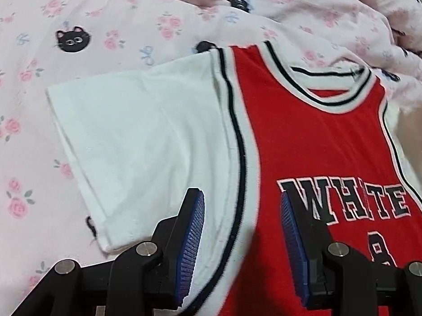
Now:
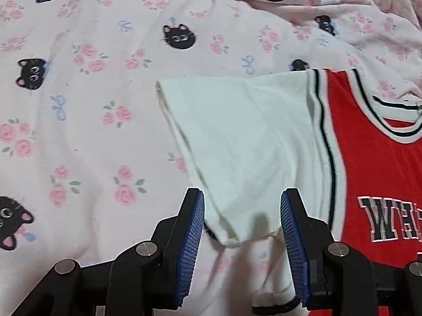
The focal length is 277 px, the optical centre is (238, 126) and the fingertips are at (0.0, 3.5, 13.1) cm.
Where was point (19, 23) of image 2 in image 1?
out of view
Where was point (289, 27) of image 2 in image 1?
[193, 9]
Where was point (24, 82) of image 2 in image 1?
out of view
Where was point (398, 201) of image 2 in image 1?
[336, 179]
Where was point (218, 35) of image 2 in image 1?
[112, 31]
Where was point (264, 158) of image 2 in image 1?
[155, 151]
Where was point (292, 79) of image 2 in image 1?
[194, 62]
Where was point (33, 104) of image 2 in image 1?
out of view
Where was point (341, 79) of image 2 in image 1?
[252, 54]
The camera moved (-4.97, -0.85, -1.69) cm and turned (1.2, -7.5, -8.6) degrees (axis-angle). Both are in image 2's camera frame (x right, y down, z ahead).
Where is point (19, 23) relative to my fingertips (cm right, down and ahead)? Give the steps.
Same point in image 1: out of view, so can't triangulate
Depth by eye ≈ 17.8 cm
Right of the camera ≈ -19.9 cm
Down from the camera ≈ -9.4 cm
Offset = (right, down, depth) - fingertips = (-19.9, -9.4, 17.8) - (0.0, 3.5, 13.1) = (-19.9, -12.9, 4.7) cm
Between the fingers? no
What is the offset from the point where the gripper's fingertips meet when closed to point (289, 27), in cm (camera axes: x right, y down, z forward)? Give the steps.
Same point in image 1: (193, 9)
Lens distortion: too large to triangulate
Depth by eye ≈ 28.6 cm
Right of the camera ≈ 5.6 cm
Down from the camera ≈ -10.9 cm
Offset = (right, down, depth) - fingertips = (5.6, -10.9, 28.6) - (0.0, 3.5, 13.1) = (5.6, -14.4, 15.5) cm
Between the fingers? no
